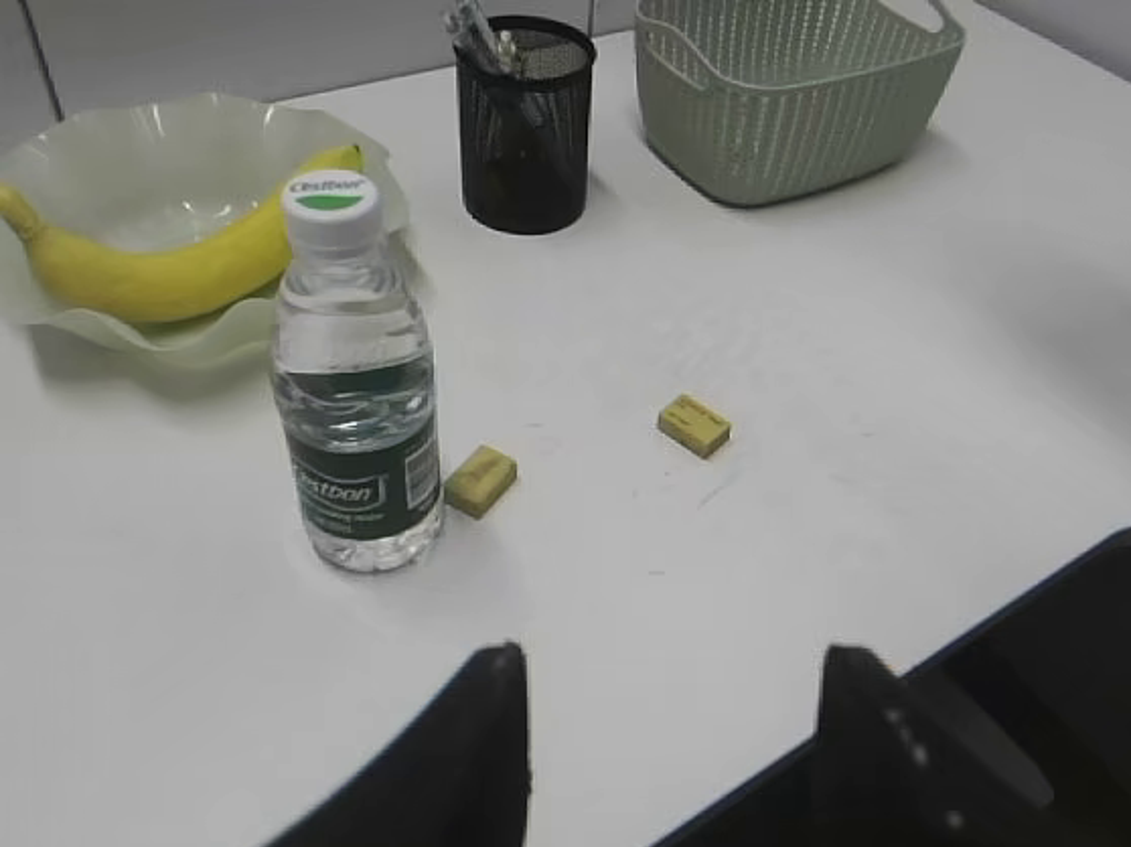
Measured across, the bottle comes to 5.5cm.
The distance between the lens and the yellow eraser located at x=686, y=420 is 49.5cm.
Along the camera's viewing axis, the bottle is 34.7cm out.
